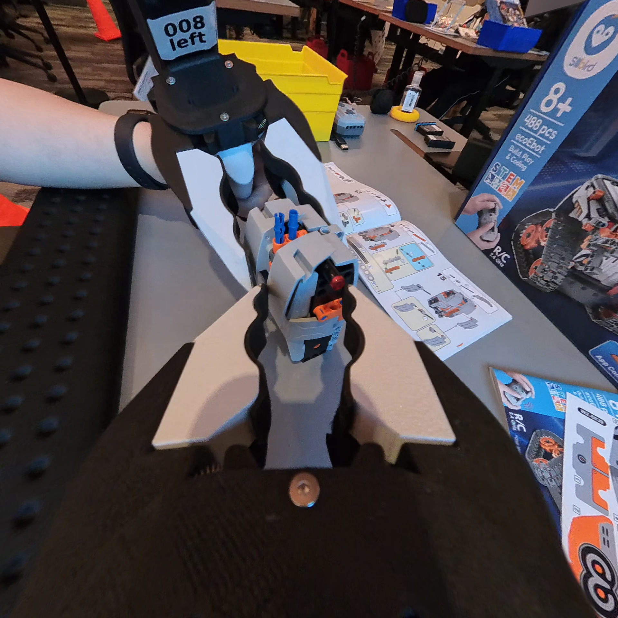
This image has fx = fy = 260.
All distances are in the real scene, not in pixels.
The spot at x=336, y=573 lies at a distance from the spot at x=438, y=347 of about 9.4 in.
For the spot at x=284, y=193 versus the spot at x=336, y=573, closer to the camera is the spot at x=336, y=573.
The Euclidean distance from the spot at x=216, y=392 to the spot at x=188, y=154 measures 6.3 in.
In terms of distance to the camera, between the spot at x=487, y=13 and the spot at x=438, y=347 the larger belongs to the spot at x=487, y=13.
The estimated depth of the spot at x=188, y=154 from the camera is 6.5 in.
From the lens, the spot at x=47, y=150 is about 10.0 in away.
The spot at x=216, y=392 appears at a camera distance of 2.9 in.
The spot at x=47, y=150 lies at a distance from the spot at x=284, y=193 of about 9.8 in.
